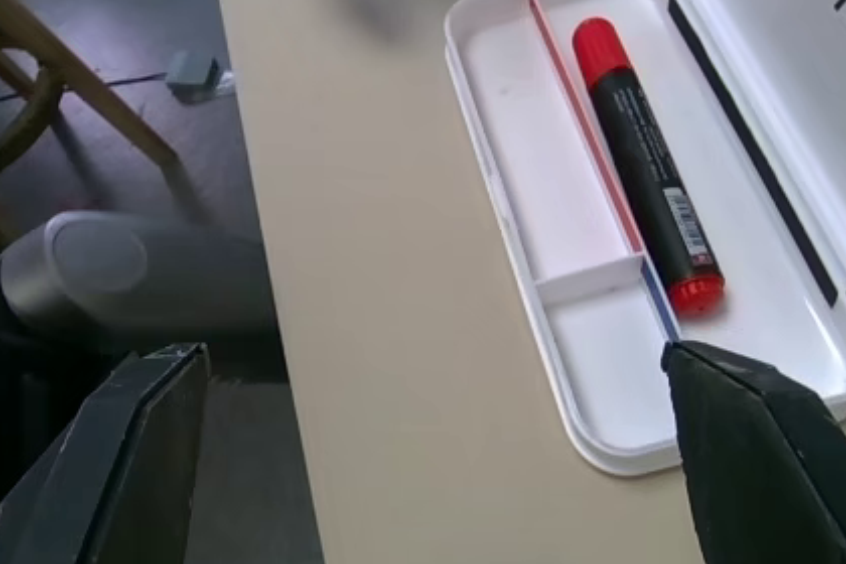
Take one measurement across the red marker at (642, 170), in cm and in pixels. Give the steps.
Real size ≈ 1.7 cm
Endpoints: (621, 180), (671, 158)
Size in pixels = √((671 − 621)² + (180 − 158)²) = 55 px
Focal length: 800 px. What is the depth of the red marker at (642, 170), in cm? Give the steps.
Distance = focal length × real size / size in pixels = 800 × 1.7 / 55 = 24.7 cm
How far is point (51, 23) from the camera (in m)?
1.581
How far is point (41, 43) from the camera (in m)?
1.092
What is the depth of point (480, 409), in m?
0.255
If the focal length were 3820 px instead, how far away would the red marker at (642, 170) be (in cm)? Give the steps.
Distance = focal length × real size / size in pixels = 3820 × 1.7 / 55 = 118.1 cm
